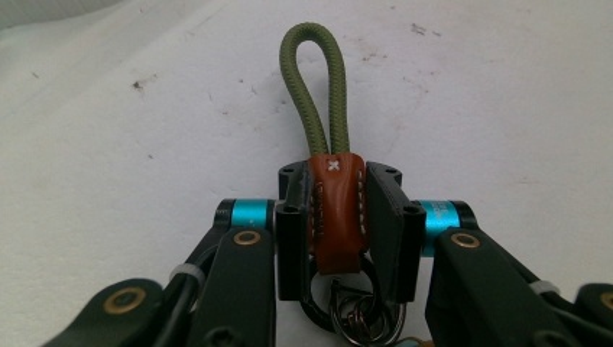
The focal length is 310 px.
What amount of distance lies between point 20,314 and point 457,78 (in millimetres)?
200

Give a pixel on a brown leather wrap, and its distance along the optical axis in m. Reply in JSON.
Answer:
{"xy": [333, 207], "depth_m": 0.090}

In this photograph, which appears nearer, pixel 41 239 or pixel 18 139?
pixel 41 239

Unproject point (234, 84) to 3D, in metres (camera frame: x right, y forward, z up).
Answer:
(-0.035, 0.152, 0.043)

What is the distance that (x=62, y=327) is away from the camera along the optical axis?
0.108 metres

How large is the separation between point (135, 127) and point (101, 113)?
0.021 metres

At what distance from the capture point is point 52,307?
0.364 feet

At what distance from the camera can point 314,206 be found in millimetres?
93

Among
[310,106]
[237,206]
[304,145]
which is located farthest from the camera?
[304,145]

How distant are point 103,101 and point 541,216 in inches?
7.76

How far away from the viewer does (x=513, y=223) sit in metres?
0.116

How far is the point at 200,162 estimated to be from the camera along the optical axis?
13.4 centimetres

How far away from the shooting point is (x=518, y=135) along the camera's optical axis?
13.3 cm

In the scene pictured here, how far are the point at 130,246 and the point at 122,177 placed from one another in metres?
0.032

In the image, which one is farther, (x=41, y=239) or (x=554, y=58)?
(x=554, y=58)

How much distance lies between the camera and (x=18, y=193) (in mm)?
132

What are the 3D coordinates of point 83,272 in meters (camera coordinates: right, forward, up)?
(-0.083, 0.116, -0.037)

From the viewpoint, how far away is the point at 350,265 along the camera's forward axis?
8.7 centimetres
